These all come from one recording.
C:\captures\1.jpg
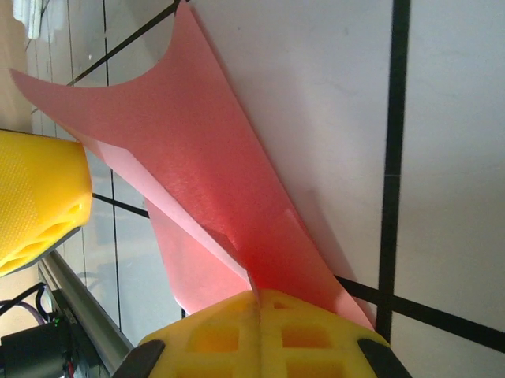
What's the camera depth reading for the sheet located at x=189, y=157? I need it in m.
0.111
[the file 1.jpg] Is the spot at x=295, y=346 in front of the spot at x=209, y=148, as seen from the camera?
yep
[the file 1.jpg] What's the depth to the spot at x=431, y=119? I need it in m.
0.064
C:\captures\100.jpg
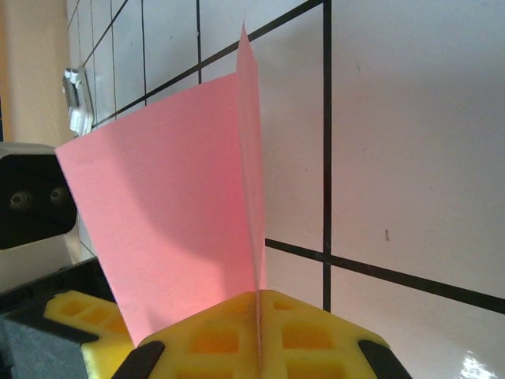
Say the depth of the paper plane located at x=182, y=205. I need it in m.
0.106
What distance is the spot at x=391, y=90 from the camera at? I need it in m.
0.098
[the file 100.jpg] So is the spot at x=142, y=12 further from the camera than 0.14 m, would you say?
yep
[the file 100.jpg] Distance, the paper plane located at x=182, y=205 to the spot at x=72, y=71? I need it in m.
0.472
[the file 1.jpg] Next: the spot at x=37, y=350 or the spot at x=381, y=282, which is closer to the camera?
spot at x=381, y=282
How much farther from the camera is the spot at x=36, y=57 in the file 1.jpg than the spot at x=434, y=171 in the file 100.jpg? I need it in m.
0.339
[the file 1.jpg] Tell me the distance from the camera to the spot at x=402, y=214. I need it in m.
0.070
